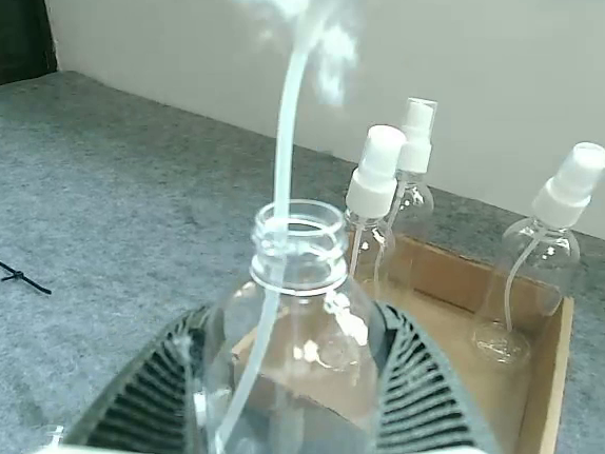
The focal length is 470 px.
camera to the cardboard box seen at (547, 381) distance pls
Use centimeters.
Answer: approx. 24.7 centimeters
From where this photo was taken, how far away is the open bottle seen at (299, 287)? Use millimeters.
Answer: approx. 98 millimeters
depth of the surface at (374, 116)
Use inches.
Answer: approx. 19.2 inches
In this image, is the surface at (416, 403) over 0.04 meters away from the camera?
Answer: yep
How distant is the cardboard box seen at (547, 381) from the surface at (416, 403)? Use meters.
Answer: approx. 0.198 meters
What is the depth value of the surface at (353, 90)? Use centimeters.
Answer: approx. 48.5 centimeters
